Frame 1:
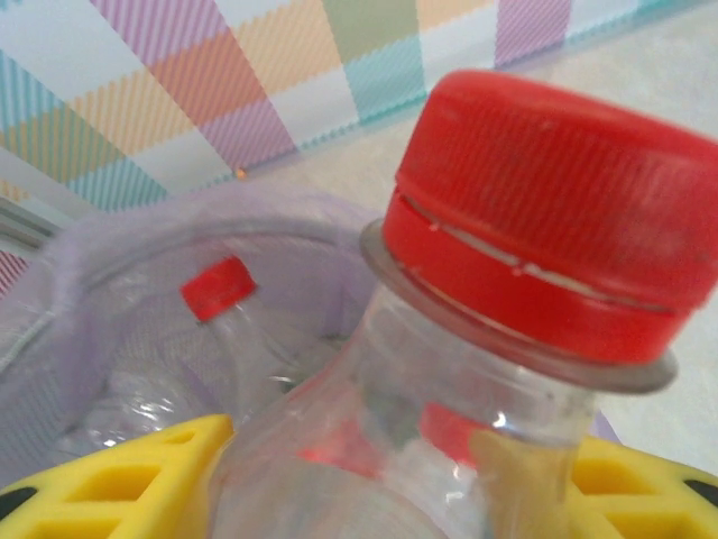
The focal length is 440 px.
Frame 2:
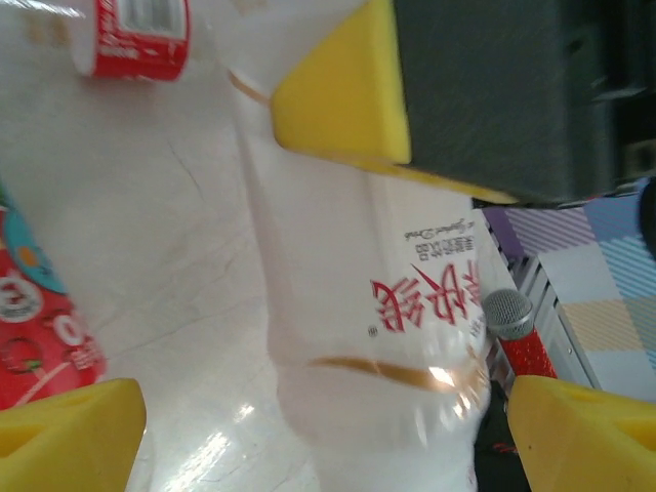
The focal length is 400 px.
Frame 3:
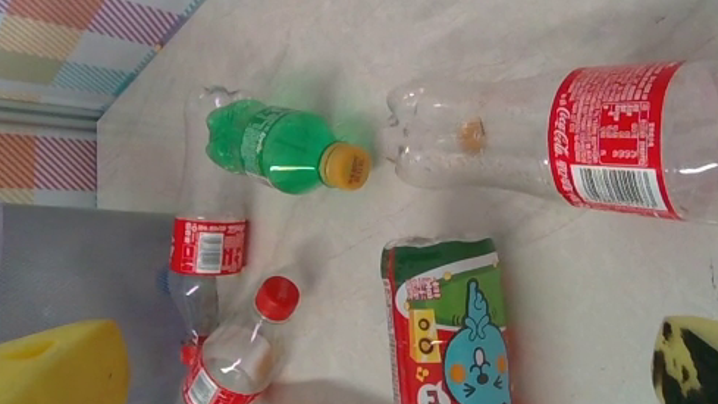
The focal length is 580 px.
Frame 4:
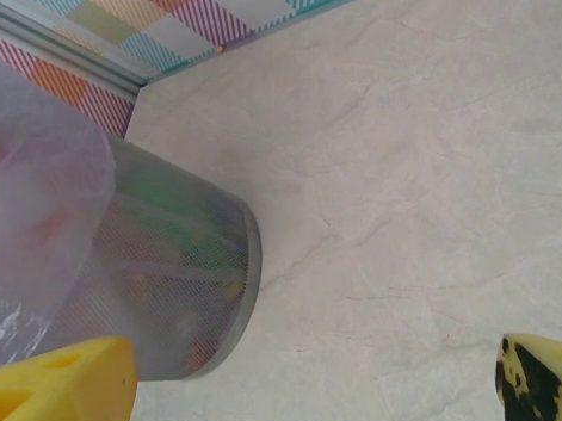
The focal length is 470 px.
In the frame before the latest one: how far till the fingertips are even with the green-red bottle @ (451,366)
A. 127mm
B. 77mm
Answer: A. 127mm
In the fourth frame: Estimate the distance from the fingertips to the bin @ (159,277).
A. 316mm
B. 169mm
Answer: A. 316mm
